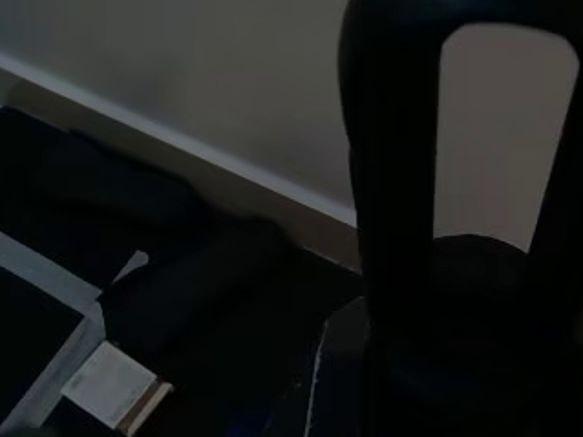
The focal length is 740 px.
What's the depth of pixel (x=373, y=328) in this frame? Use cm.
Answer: Roughly 7.9 cm.
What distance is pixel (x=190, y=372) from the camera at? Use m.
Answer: 0.745 m, roughly.
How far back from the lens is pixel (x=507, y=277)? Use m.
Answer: Looks like 0.077 m.
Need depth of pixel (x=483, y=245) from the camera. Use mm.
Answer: Roughly 80 mm.
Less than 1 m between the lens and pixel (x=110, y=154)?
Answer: yep
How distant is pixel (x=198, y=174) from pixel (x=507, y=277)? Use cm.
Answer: I'd say 74.9 cm.
